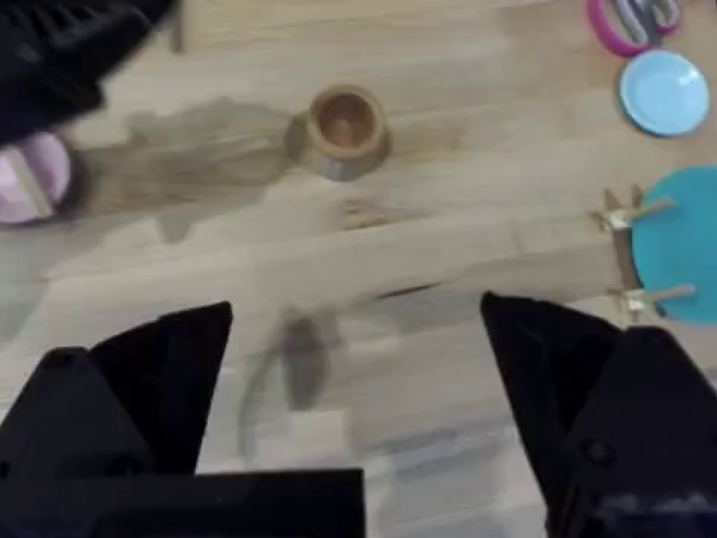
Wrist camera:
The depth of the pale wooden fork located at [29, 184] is 42 cm.
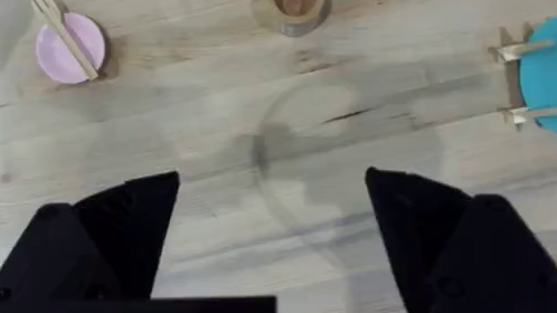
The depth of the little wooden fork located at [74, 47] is 46 cm.
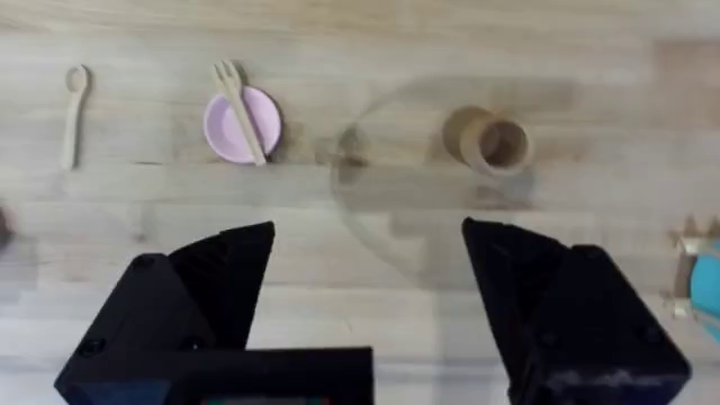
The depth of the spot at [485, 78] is 42 cm.
